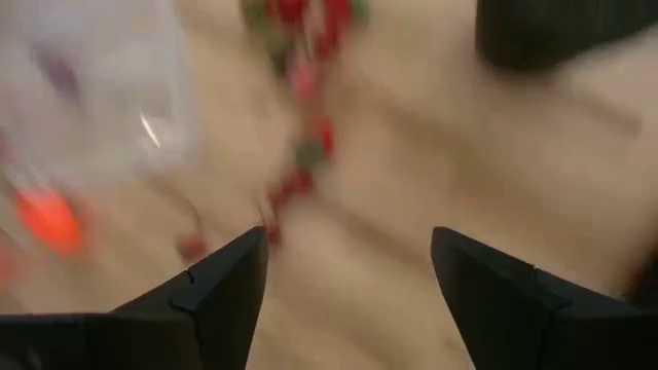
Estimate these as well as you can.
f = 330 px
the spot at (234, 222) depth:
0.305 m
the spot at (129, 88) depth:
0.342 m
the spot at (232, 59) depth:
0.320 m
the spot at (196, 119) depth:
0.320 m
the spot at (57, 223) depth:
0.332 m
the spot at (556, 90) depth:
0.271 m
